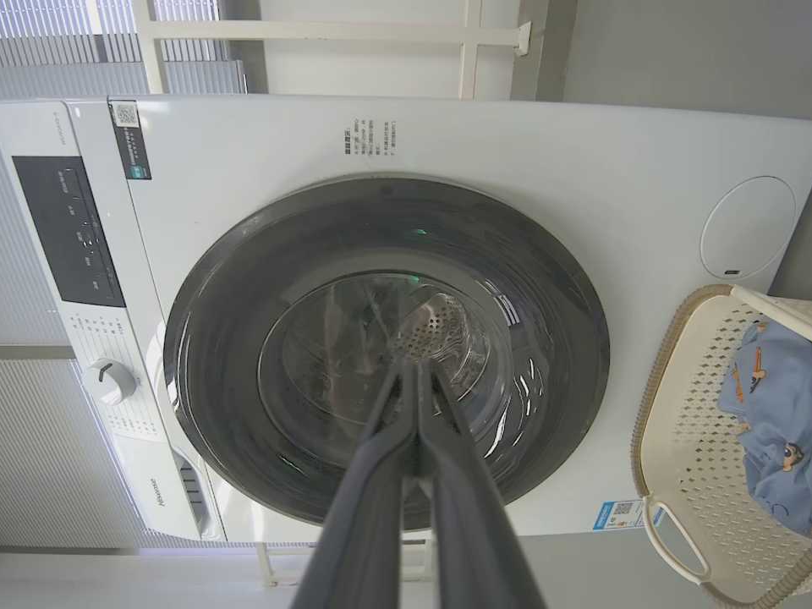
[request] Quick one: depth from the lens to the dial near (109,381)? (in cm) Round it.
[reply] Close to 45 cm.
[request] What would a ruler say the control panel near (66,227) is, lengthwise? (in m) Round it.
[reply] It's about 0.15 m long.
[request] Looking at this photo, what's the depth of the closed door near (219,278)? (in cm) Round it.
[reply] Roughly 38 cm.
